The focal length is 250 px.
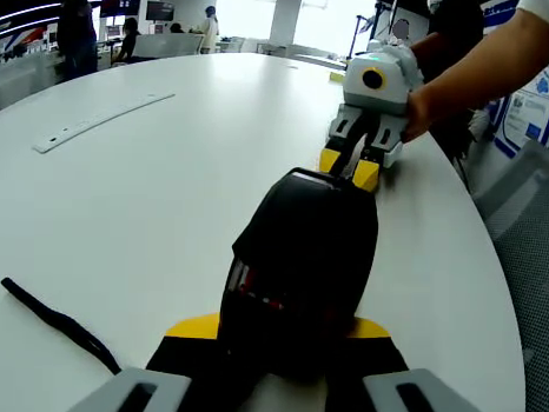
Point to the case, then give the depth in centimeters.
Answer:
(302, 268), 7.1 centimeters

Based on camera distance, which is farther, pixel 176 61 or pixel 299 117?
pixel 176 61

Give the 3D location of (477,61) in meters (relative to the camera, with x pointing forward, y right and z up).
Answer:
(0.222, 0.289, 0.210)

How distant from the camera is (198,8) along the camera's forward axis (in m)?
4.489

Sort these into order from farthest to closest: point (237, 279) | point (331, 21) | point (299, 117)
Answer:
point (331, 21), point (299, 117), point (237, 279)

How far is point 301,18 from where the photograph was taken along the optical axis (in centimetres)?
442.8

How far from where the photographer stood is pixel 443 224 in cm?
23.3

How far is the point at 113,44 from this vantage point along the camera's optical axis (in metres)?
2.467

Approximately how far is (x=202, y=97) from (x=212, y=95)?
1.07 inches

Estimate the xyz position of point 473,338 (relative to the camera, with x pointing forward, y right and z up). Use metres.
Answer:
(0.122, 0.147, -0.100)

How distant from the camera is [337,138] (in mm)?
254

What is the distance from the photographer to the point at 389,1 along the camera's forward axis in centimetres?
363.3

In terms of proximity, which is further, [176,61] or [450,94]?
[176,61]

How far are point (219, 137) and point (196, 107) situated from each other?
13.3 cm

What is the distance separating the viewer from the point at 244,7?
4491 millimetres

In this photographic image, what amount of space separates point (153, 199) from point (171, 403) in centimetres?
17.1

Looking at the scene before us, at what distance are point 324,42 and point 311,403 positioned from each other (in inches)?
232.22

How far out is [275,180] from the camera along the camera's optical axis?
9.59 inches
